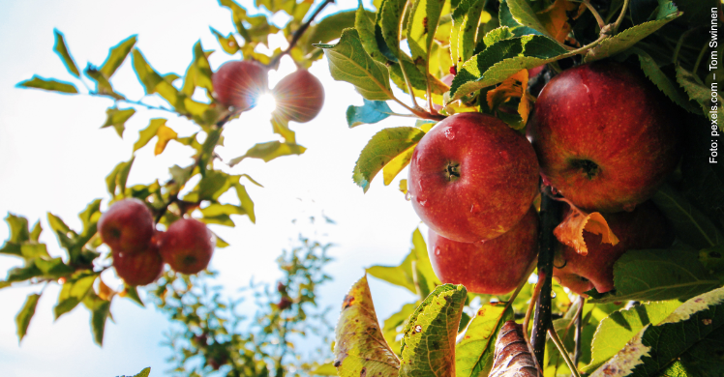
From where this photo was taken, how far away is the cluster of apple @ column 570, row 158, in centimetres? Leave out the unit.
Answer: 25.3
How far is pixel column 600, row 268 from me, looking through this camera, in centimetres? Leave out the unit.
Answer: 28.2
I want to know how far the apple @ column 604, row 135 is from the camera. Answer in centimetres. Leave out the unit.
Answer: 23.9
How far is the curled dry leaf @ column 578, row 227 from me, looking through this camera, in centimetres? Leave out the unit.
Answer: 23.9
